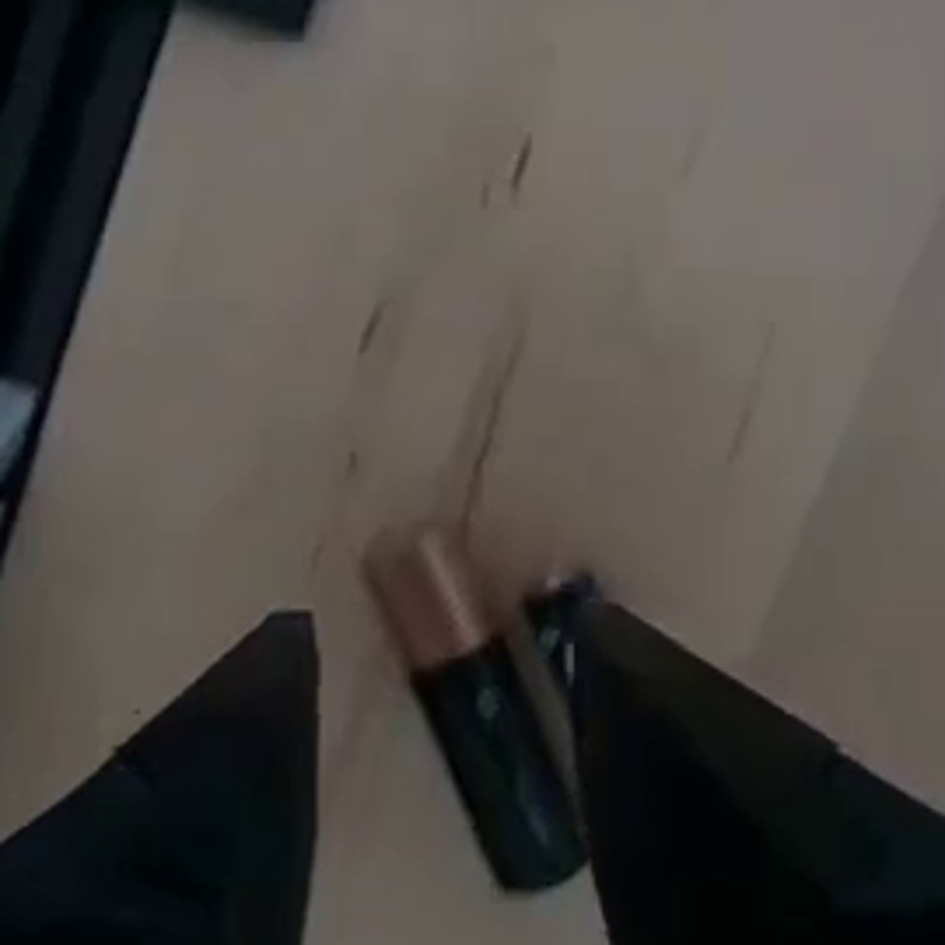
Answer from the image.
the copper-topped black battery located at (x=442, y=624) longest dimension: 50 millimeters
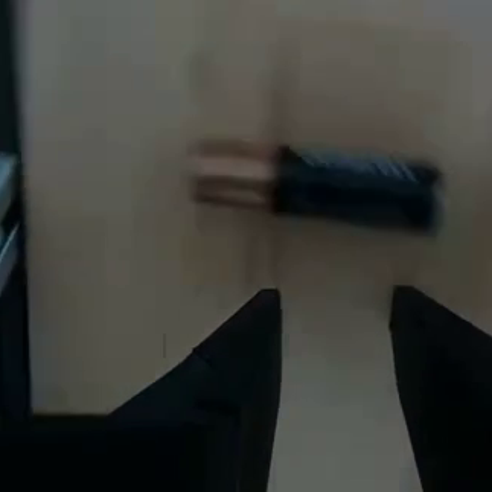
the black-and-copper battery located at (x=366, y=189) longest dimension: 53 millimeters
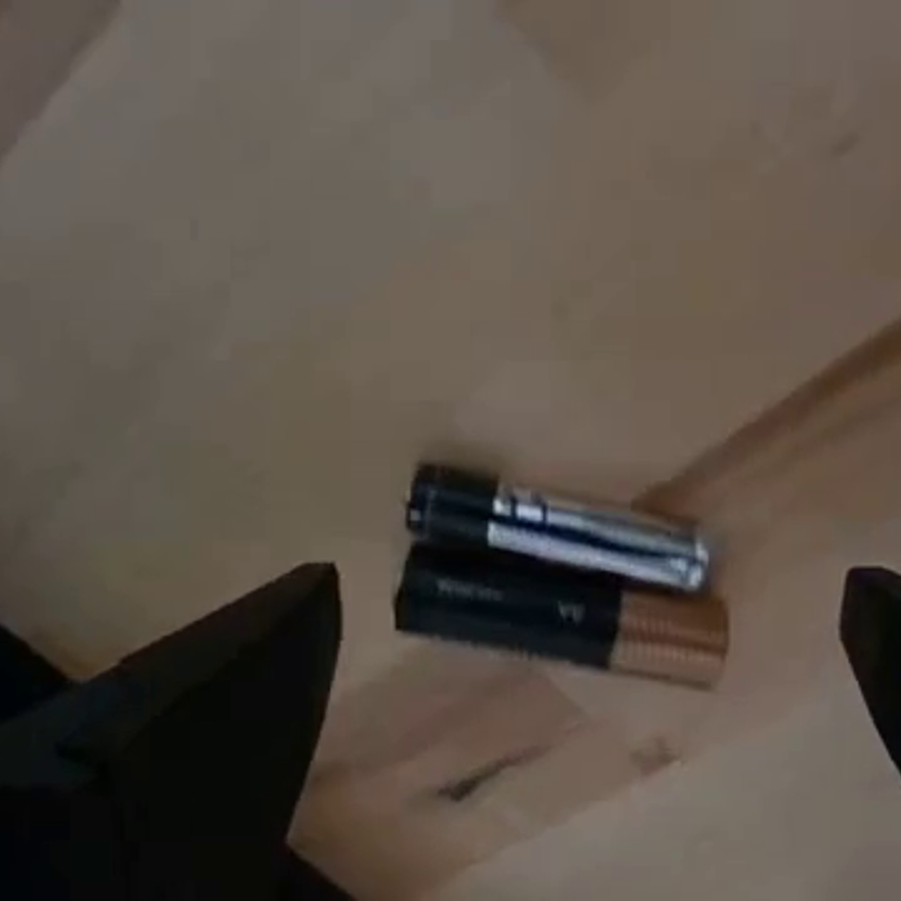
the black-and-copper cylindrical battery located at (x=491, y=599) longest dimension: 48 millimeters
